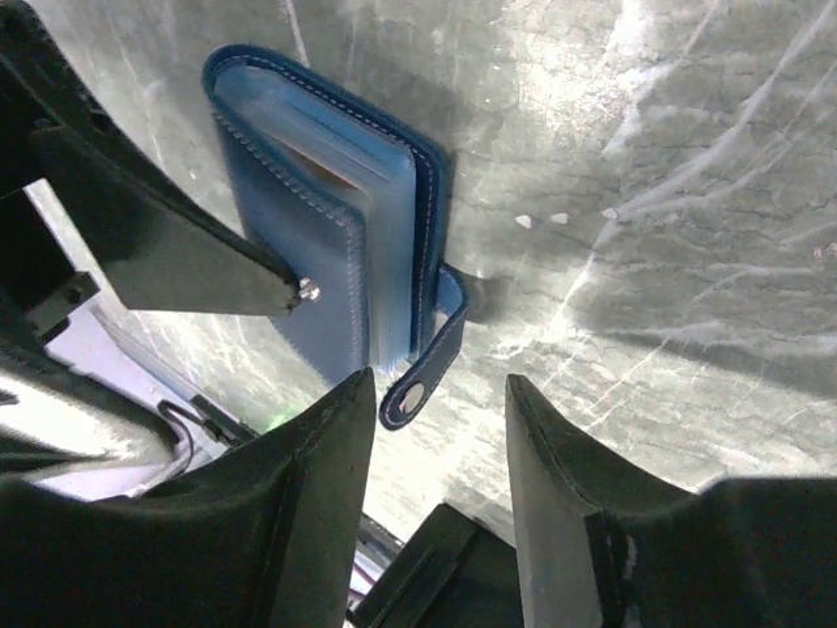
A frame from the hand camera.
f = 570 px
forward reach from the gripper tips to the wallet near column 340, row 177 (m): 0.04
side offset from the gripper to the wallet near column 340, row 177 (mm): left 24
